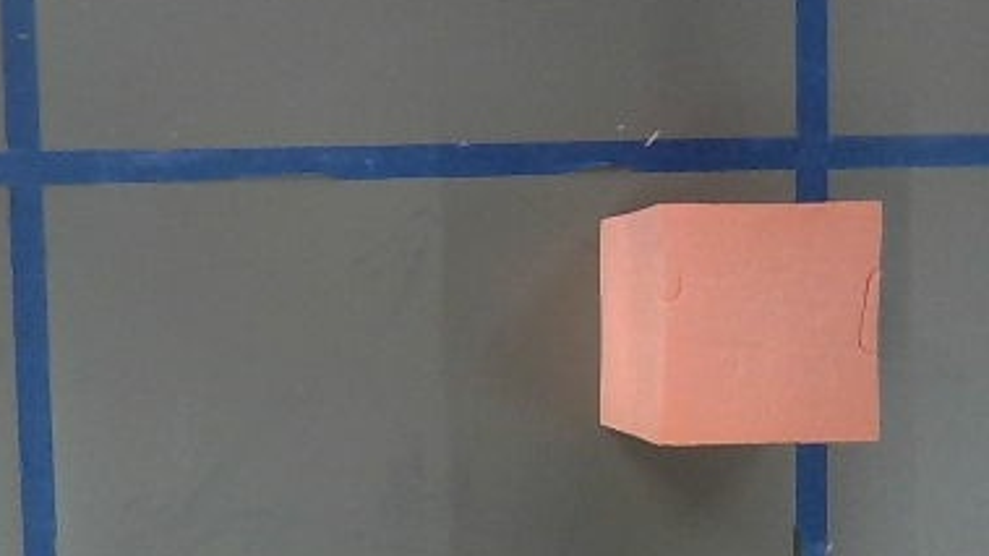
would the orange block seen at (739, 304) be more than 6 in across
no
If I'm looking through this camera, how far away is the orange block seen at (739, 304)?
12.1 in
